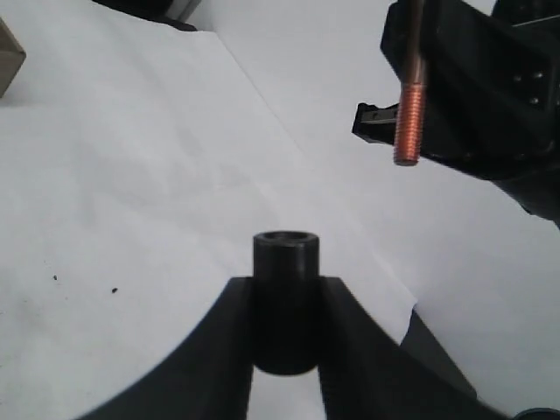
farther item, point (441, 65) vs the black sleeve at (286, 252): Point (441, 65)
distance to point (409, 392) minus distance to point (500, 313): -56 cm
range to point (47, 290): 28 cm
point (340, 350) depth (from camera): 8 cm
